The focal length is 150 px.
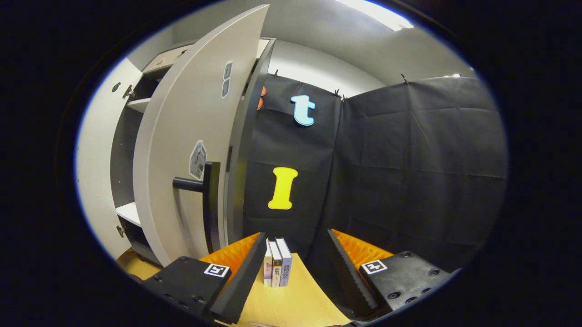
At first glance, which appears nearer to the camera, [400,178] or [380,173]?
[400,178]

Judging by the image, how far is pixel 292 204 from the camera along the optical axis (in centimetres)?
105.9

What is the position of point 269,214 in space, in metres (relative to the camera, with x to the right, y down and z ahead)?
(-0.160, 0.380, 0.981)

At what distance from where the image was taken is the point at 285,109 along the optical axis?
961mm

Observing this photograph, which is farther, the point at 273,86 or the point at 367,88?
the point at 367,88

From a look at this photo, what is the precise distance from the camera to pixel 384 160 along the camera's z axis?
0.767 meters

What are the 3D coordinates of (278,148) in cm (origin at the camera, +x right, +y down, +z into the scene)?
(-9.3, -14.6, 97.3)

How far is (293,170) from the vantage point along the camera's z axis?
103.2 centimetres

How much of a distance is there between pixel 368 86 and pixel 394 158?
4.347 feet

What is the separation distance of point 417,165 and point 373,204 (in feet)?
1.278

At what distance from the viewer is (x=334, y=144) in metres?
1.170

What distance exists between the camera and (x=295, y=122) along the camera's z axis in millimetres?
1007

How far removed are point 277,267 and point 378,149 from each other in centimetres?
91.6

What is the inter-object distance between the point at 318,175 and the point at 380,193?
0.508 m

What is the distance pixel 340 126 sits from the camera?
1141 mm

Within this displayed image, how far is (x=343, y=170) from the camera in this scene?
105.9cm

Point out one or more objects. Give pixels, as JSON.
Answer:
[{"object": "dark handle", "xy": [202, 185]}]

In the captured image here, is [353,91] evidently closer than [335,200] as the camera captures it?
No
